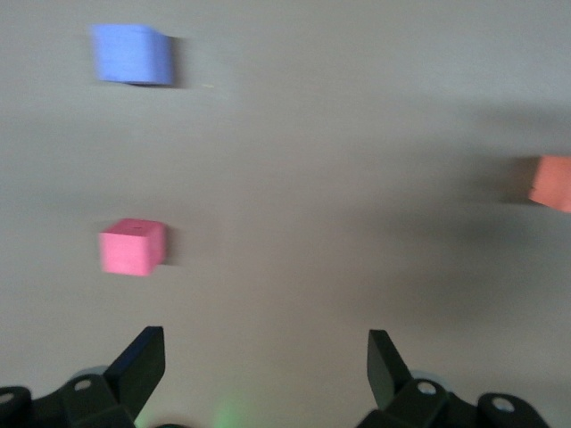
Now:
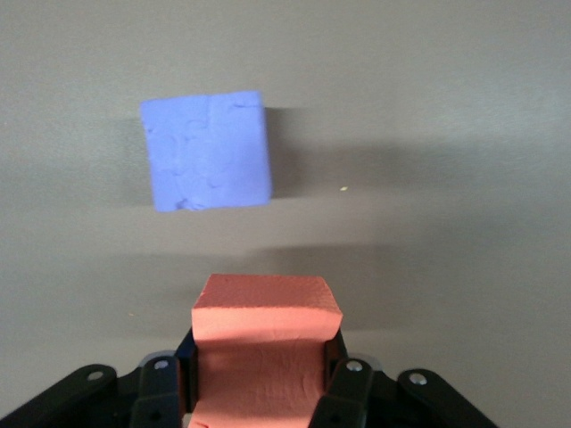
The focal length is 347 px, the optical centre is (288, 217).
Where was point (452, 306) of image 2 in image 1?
[268, 159]
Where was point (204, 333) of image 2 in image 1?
moved
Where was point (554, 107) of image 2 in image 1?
[322, 48]
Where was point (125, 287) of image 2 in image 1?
[92, 131]
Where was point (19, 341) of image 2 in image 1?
[37, 156]
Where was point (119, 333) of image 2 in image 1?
[89, 157]
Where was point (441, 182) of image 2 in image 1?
[260, 86]
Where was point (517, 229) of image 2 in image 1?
[303, 118]
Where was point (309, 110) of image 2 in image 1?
[188, 39]
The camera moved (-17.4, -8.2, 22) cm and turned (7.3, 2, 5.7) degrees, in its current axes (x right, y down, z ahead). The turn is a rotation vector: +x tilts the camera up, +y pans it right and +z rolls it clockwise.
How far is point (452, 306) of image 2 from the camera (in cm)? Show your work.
Match in image 1: (268, 159)
Lens distortion: small
Without the rotation = (268, 159) rotated by (-7.3, -2, -5.7) degrees = (253, 206)
Parallax in x = 253 − 452 = -199 px
Pixels from centre = 253 − 288 = -35 px
Depth = (focal length × move right − pixels from centre × move ahead) ÷ parallax = (347 × (-17.4) − (-35) × 22) ÷ (-199) = (-6037.8 − (-770)) ÷ (-199) = -5267.8 ÷ (-199) = 26.5 cm
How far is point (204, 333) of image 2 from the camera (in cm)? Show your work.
Match in image 1: it moved, so can't triangulate
Estimated depth ≈ 13.4 cm
